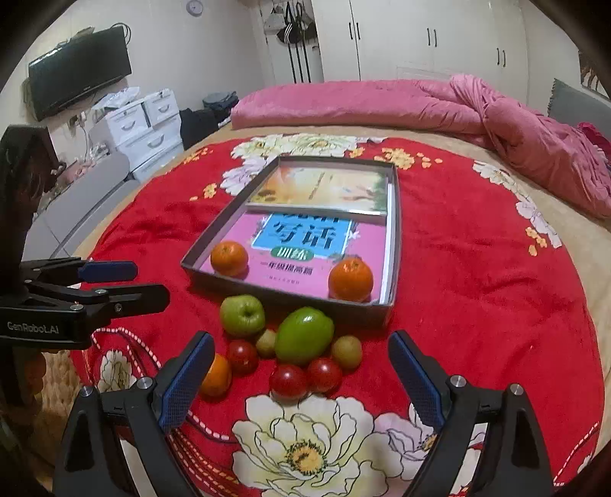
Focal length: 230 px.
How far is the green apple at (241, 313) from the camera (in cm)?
20.2
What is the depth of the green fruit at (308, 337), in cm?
19.1
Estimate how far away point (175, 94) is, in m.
1.426
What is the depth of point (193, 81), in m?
1.534
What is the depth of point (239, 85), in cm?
212.6
